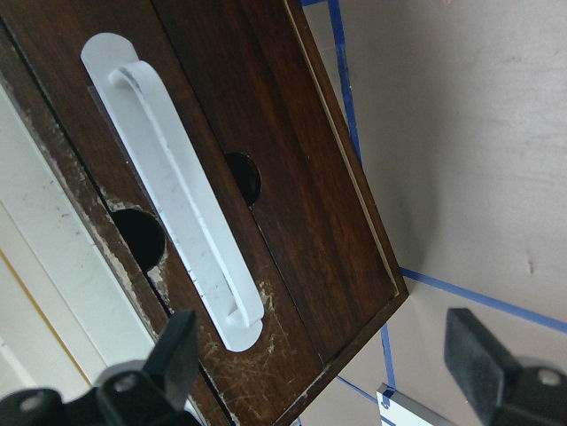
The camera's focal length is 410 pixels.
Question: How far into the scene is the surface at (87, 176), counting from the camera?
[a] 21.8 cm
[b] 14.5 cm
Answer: a

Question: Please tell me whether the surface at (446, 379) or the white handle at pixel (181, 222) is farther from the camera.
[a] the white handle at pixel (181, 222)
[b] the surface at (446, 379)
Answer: b

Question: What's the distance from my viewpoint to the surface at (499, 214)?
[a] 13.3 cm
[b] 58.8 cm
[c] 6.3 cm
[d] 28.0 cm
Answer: d

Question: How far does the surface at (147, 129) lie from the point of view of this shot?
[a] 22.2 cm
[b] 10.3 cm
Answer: a

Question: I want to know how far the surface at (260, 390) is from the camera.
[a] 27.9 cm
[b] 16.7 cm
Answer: a

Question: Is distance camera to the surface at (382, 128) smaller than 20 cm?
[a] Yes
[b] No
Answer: b

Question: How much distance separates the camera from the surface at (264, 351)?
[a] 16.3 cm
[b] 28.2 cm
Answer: b

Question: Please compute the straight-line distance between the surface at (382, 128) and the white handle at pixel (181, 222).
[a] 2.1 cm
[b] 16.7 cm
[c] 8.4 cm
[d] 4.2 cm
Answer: b

